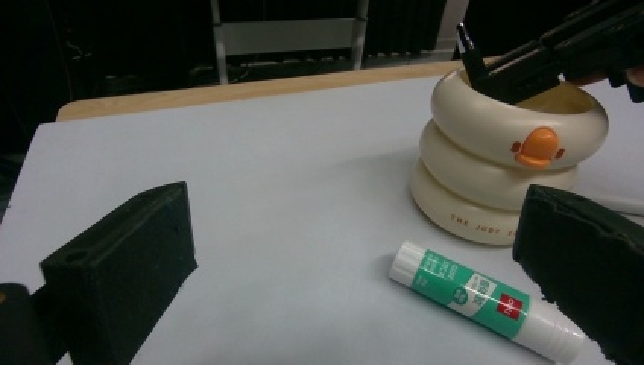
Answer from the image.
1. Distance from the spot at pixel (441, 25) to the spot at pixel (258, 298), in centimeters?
approx. 293.0 centimeters
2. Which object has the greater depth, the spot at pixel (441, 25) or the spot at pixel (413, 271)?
the spot at pixel (441, 25)
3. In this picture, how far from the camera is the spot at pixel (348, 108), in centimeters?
approx. 38.9 centimeters
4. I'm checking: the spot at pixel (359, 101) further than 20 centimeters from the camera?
yes
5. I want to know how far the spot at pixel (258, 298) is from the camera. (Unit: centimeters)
approx. 18.9 centimeters
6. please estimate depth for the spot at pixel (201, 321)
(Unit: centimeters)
approx. 17.7 centimeters
